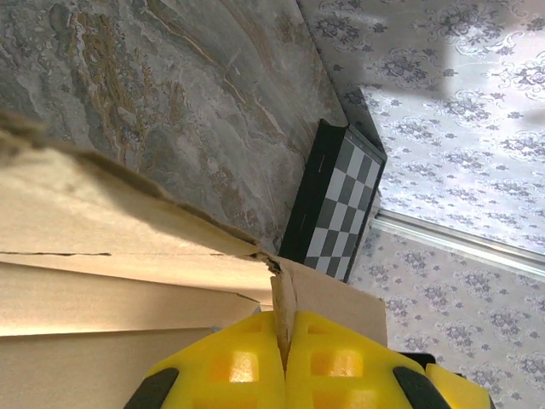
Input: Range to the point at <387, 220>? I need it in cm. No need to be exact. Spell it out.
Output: eighty-one centimetres
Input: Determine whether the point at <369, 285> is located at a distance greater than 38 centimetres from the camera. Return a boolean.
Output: true
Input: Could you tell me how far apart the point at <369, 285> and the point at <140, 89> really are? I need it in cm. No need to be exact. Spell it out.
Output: sixty-nine centimetres
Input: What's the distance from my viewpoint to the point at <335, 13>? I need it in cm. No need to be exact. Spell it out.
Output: thirty-four centimetres
